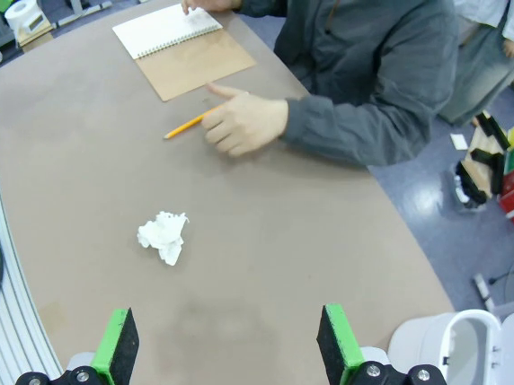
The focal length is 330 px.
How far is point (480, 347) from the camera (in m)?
0.362
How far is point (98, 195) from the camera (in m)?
0.486
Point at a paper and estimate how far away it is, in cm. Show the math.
Location: (159, 233)
Endpoints: (138, 229), (183, 240)
Size in the image = √((183 − 138)² + (240 − 229)²) = 46 px
Real size ≈ 6.6 cm
Distance = focal length × real size ÷ size in the image = 330 × 6.6 ÷ 46 = 47.3 cm
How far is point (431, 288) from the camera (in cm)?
48.4
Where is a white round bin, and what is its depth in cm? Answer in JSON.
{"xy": [475, 350], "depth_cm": 37.2}
